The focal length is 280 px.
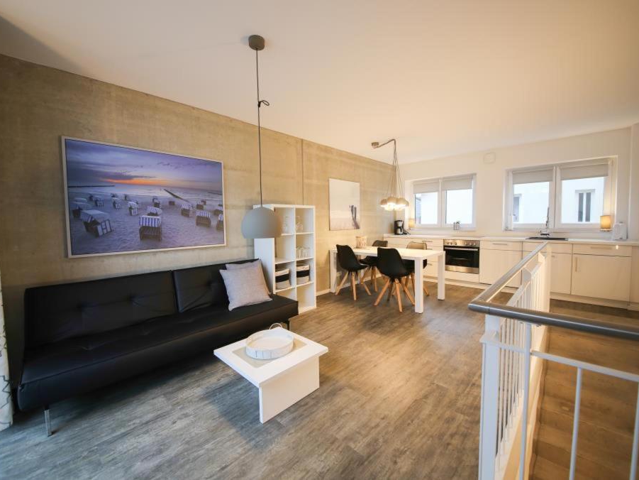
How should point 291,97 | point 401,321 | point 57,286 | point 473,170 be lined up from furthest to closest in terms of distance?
point 473,170
point 401,321
point 291,97
point 57,286

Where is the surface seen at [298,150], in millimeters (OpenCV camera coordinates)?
(-321, -1374, 4301)

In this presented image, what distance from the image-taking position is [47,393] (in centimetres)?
174

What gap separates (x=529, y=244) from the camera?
14.5 feet

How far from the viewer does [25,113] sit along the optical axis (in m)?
2.22

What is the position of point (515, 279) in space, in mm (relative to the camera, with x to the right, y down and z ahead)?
(3371, 674, 4746)

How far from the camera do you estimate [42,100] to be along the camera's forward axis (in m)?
2.29

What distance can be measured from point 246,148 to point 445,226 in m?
4.35

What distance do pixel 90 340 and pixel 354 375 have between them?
2.12 meters

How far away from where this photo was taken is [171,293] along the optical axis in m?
2.80

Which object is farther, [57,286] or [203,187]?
[203,187]

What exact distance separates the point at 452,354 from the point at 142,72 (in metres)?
3.82

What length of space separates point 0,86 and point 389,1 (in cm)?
287

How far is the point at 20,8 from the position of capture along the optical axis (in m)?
1.71

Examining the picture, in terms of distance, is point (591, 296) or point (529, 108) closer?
point (529, 108)

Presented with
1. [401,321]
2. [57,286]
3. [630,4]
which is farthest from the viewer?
[401,321]

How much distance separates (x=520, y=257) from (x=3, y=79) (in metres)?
6.30

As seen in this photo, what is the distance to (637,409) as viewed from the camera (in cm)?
83

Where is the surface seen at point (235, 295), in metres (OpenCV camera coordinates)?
(-0.89, 0.58, 2.96)

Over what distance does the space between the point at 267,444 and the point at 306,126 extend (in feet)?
11.4

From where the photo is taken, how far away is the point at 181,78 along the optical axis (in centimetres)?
253

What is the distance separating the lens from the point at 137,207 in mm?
2728

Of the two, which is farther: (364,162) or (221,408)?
(364,162)
